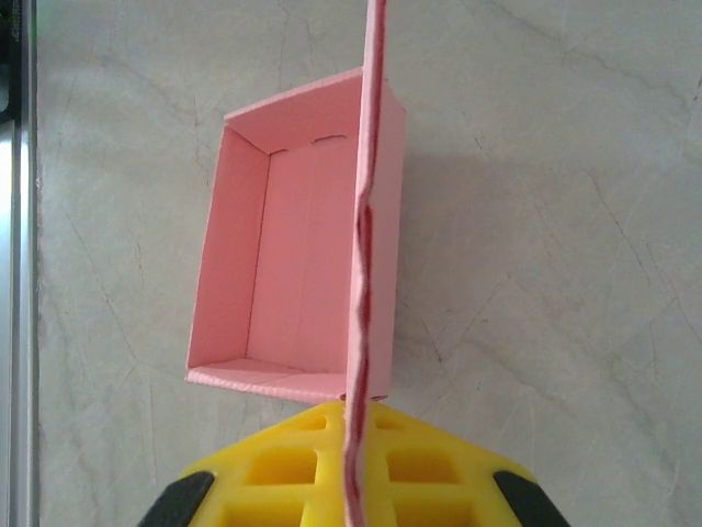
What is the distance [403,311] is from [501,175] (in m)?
0.095

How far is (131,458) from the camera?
0.272 metres

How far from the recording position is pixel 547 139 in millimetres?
240

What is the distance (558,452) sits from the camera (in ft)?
0.681

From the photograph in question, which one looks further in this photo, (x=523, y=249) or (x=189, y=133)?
(x=189, y=133)

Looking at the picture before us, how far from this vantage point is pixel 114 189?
32.3 centimetres

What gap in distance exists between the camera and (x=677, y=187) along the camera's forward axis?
21.7cm

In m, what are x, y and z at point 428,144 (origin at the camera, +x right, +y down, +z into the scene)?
(0.050, -0.073, 0.260)

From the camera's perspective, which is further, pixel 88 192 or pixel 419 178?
pixel 88 192

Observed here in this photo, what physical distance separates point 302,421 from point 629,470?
0.194m

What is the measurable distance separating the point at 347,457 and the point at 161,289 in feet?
0.845

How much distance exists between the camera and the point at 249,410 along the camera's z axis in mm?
256

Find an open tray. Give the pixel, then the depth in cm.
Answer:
[296, 253], 23.1 cm

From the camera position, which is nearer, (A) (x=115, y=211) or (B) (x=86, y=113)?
(A) (x=115, y=211)

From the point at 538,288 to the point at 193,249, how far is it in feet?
0.707

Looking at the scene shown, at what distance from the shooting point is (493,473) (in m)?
0.063

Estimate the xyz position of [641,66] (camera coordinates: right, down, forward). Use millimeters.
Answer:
(162, -109, 234)

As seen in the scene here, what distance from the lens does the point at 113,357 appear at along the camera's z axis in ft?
0.957
